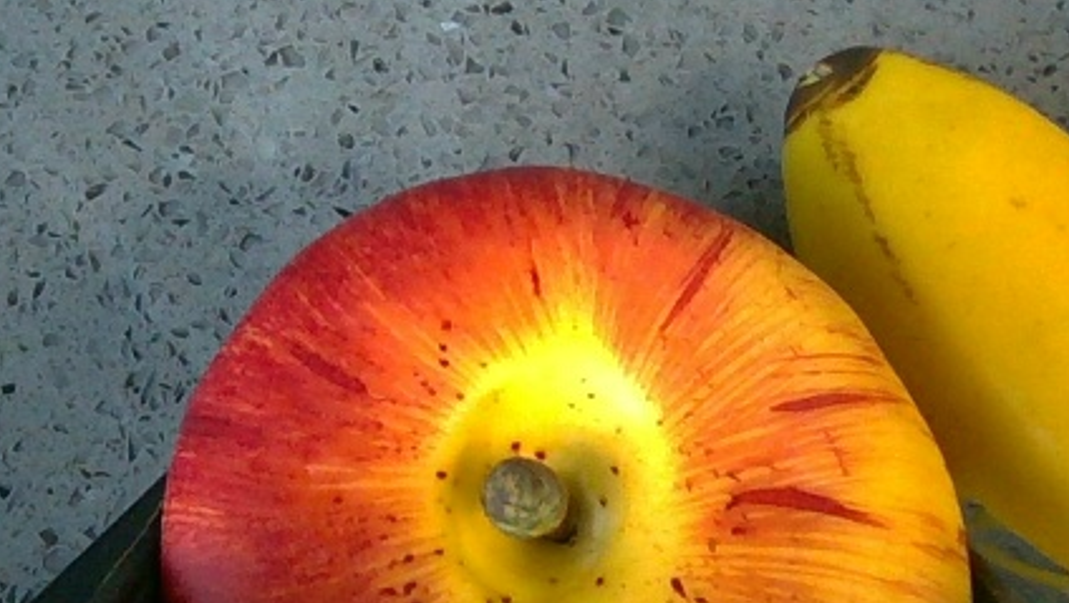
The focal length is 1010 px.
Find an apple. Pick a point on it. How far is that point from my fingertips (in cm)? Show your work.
Where the fingertips would meet: at (537, 492), depth: about 10.2 cm
Apple: at (566, 543), depth: about 7.8 cm
Ahead = object depth - fingertip depth = 7.8 - 10.2 = -2.4 cm
Right of the fingertips: about 0.0 cm
Down from the fingertips: about -0.1 cm
Straight-line distance = sqrt(ahead^2 + right^2 + down^2) = sqrt((-2.4)^2 + 0.0^2 + (-0.1)^2) = 2.4 cm
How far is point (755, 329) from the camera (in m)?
0.081
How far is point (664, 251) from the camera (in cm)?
8.4
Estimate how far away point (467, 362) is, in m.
0.081
